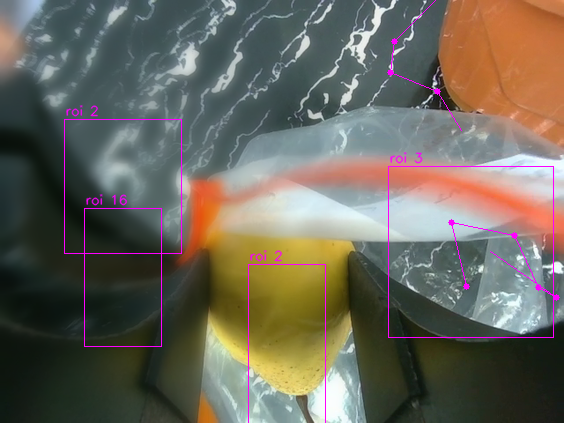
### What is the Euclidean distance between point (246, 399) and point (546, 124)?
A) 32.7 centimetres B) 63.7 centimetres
A) 32.7 centimetres

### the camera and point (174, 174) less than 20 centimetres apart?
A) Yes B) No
B) No

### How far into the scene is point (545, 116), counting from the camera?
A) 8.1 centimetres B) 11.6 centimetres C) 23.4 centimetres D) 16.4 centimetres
C) 23.4 centimetres

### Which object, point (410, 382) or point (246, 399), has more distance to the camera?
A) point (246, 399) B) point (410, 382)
A) point (246, 399)

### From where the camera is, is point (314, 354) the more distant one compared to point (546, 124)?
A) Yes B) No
B) No

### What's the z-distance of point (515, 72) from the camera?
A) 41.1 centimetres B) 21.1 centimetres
B) 21.1 centimetres

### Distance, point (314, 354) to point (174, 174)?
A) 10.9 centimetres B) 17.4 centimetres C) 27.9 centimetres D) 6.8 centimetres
C) 27.9 centimetres

